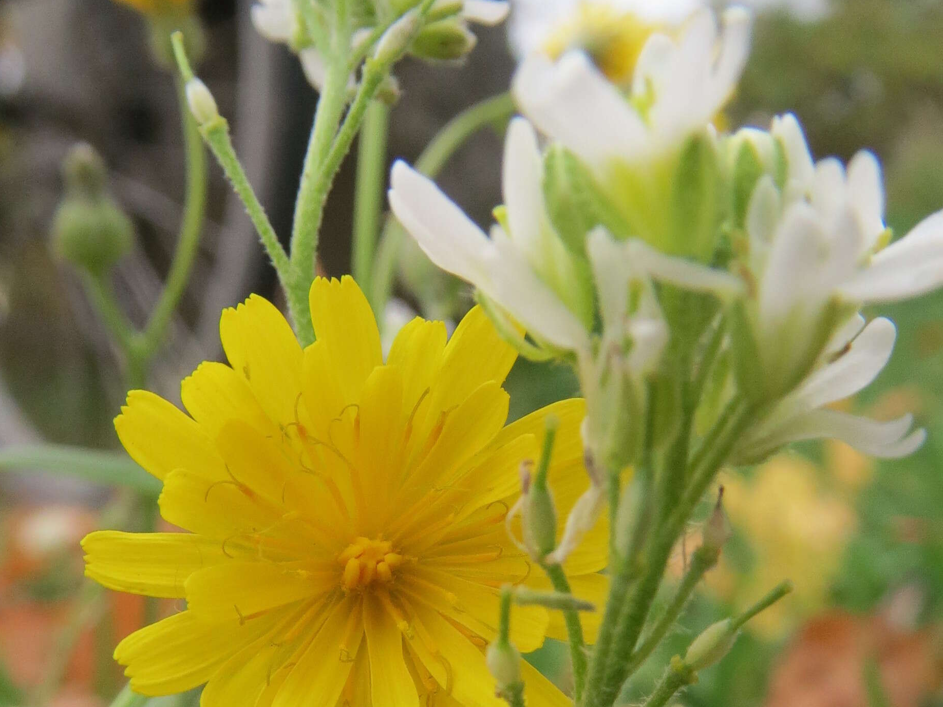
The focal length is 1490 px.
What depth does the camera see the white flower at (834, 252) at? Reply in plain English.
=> It's about 2.2 in away.
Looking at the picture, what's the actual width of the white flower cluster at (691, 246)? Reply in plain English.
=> Looks like 0.8 in.
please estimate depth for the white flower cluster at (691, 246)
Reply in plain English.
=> Roughly 2.3 in.
